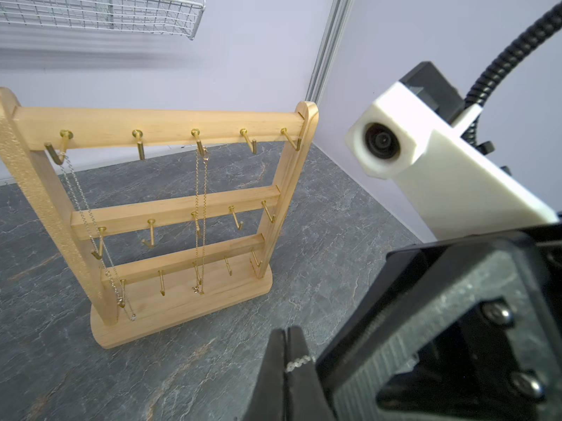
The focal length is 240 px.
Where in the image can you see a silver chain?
(85, 204)

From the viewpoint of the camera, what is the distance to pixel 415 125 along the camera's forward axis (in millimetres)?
87

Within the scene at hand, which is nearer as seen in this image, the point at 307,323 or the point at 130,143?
the point at 130,143

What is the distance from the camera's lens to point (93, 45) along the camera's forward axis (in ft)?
1.36

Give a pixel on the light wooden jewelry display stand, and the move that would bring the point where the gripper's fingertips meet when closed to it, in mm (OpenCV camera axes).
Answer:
[159, 204], offset (-121, -55, 140)

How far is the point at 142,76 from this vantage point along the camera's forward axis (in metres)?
0.48

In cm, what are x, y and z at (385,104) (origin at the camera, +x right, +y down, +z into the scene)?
(3.9, -3.7, 8.9)

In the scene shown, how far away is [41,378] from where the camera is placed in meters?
0.27

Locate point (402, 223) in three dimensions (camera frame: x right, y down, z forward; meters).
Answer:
(0.315, 0.031, 0.614)

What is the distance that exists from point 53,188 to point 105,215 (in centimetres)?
4.2

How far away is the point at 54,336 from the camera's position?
0.29 m

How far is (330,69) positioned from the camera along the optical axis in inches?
28.24

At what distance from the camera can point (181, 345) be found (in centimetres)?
32.2

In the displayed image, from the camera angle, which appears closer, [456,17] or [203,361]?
[203,361]

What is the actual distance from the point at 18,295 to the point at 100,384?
165 millimetres

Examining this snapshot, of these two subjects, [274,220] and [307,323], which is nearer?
[274,220]

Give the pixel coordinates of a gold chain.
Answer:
(205, 219)

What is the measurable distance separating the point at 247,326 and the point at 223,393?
82mm

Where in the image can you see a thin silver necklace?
(299,363)

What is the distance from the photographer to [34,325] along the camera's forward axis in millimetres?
298

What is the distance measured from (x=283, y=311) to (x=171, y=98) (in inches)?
19.55
